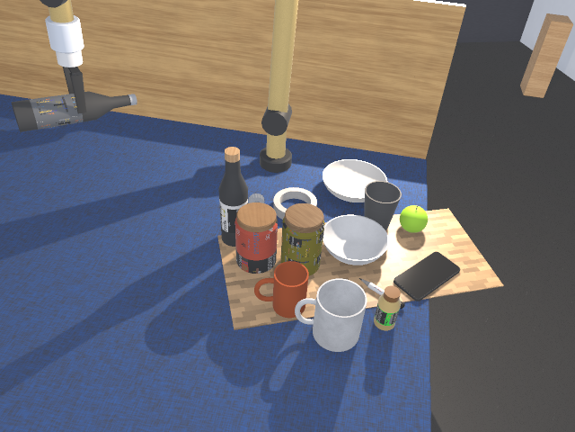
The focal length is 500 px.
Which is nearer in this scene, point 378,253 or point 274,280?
point 274,280

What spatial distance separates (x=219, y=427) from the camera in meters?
0.805

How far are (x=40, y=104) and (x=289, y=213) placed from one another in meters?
0.746

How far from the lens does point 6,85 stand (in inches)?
65.87

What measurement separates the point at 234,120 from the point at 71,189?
0.543 m

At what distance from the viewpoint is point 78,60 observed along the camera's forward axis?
1.264 metres

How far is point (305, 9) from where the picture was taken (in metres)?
1.317

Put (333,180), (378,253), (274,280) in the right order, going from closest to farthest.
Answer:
(274,280)
(378,253)
(333,180)

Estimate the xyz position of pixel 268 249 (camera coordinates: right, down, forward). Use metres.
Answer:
(-0.038, 0.068, 1.014)

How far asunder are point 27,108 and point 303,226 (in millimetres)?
799

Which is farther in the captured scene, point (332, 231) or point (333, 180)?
point (333, 180)

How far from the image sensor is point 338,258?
3.458ft

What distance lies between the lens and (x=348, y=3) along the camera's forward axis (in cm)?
128.4

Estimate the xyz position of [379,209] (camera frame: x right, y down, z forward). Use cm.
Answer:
(20.7, -1.5, 111.3)

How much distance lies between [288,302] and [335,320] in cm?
11.6

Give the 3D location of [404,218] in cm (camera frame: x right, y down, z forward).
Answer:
(27.1, 0.5, 114.7)

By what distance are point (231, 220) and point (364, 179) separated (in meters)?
0.422

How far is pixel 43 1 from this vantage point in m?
1.153

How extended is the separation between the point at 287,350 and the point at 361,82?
2.701ft

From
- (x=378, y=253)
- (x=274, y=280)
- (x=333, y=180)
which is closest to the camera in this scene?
(x=274, y=280)

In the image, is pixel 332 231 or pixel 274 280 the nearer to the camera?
pixel 274 280

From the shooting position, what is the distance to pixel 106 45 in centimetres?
150.6

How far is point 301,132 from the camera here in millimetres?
1557
